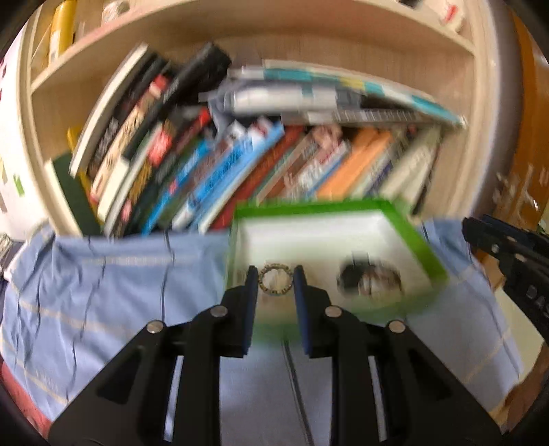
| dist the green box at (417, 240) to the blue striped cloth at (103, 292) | 53 cm |
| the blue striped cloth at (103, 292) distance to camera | 26 cm |
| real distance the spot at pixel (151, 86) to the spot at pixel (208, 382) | 34 cm |
